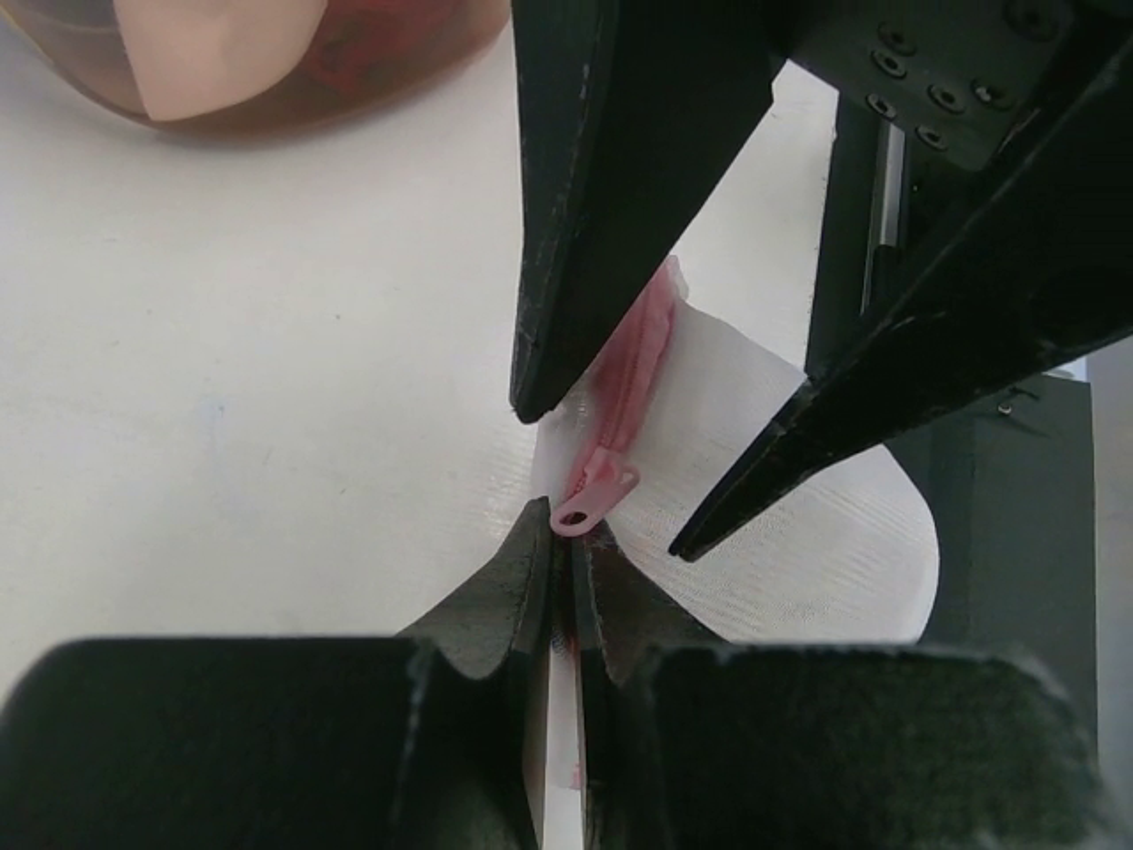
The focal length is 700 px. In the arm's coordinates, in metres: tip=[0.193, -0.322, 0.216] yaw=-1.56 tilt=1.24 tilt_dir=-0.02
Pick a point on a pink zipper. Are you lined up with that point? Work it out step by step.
Pink zipper: at (624, 372)
Where the gripper would land if lowered vertically: (562, 516)
Gap right in the picture ≈ 0.012 m
Gap up in the picture ≈ 0.028 m
Picture right, in the arm's axes = (cos(yaw), sin(yaw)) = (cos(-1.56), sin(-1.56)) = (0.011, -1.000)
Picture up, in the arm's axes = (-sin(yaw), cos(yaw)) = (1.000, 0.011)
Move = gap right · picture right + gap up · picture up = 0.012 · (0.011, -1.000) + 0.028 · (1.000, 0.011) = (0.028, -0.012) m
Goal = tip + move = (0.193, -0.322) + (0.028, -0.012) = (0.221, -0.334) m
Length of the move = √(0.028² + (-0.012)²) = 0.030 m
Lined up (within 0.02 m)? 0.030 ≥ 0.02, so no
